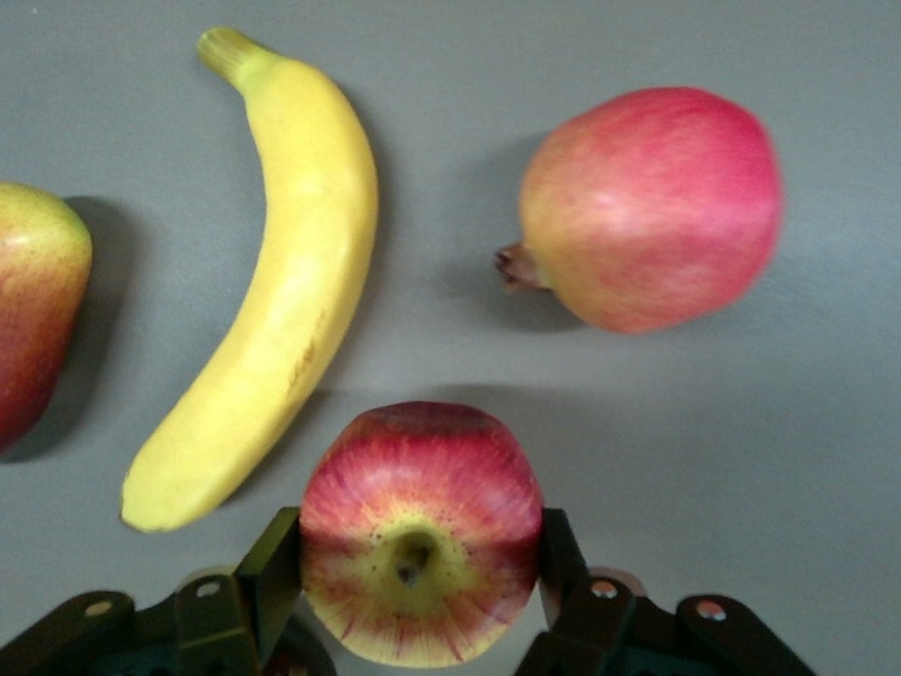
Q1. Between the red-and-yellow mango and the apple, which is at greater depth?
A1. the red-and-yellow mango

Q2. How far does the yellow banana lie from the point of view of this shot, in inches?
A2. 7.2 inches

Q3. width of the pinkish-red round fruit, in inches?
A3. 2.9 inches

